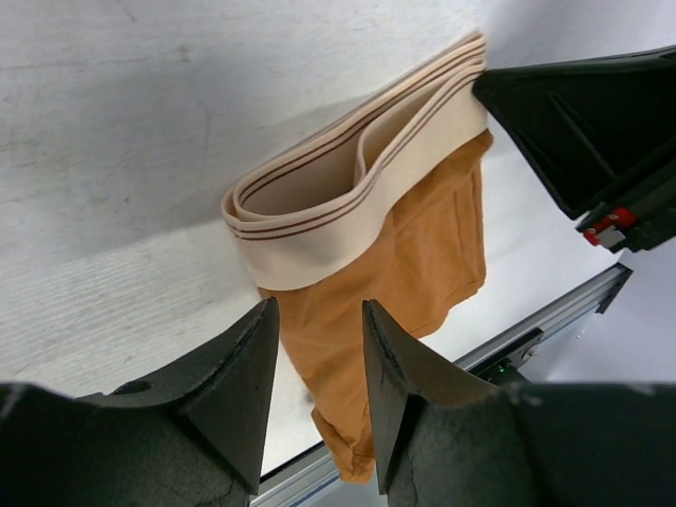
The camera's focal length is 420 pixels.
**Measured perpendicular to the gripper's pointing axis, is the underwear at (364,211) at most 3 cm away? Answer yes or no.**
yes

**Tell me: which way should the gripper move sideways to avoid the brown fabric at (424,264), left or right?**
left

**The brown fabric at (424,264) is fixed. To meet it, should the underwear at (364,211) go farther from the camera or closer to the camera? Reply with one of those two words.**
farther

